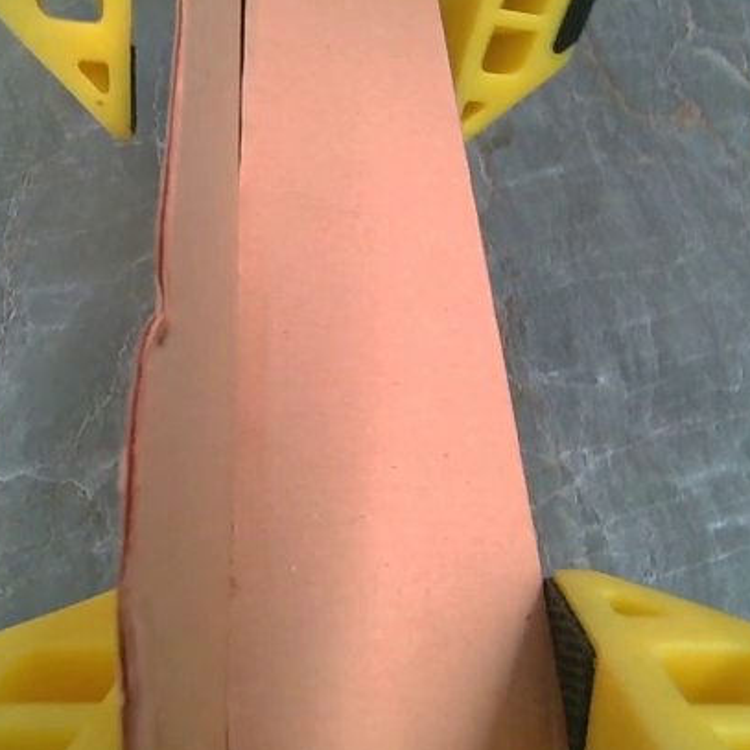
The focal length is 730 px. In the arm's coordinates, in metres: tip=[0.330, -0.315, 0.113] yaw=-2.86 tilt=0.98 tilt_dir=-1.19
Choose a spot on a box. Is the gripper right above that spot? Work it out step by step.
Box: pixel (334, 371)
Where the gripper would land: (389, 603)
Gap right in the image ≈ -0.004 m
Gap up in the image ≈ 0.025 m
Image right, in the arm's axes = (cos(yaw), sin(yaw)) = (cos(-2.86), sin(-2.86)) = (-0.961, -0.278)
Image up, in the arm's axes = (-sin(yaw), cos(yaw)) = (0.278, -0.961)
Move = gap right · image right + gap up · image up = -0.004 · (-0.961, -0.278) + 0.025 · (0.278, -0.961) = (0.011, -0.023) m
Goal = tip + move = (0.330, -0.315) + (0.011, -0.023) = (0.341, -0.338) m
Length of the move = √(0.011² + (-0.023)²) = 0.025 m
Lined up (within 0.02 m)? 0.025 ≥ 0.02, so no
